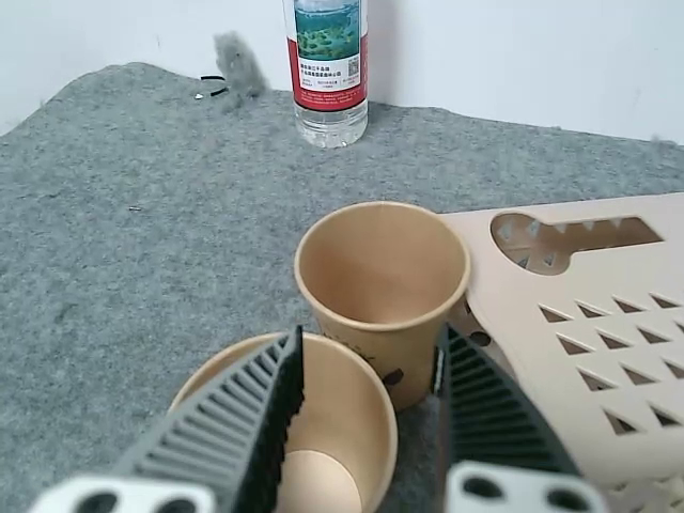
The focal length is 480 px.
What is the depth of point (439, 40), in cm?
38.3
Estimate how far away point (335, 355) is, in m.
0.160
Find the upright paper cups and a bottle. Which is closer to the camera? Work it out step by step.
Upright paper cups: at (384, 290), depth ≈ 23.5 cm
Bottle: at (329, 64), depth ≈ 34.0 cm
Depths: 23.5 < 34.0
Closer: upright paper cups
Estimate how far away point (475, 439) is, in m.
0.086
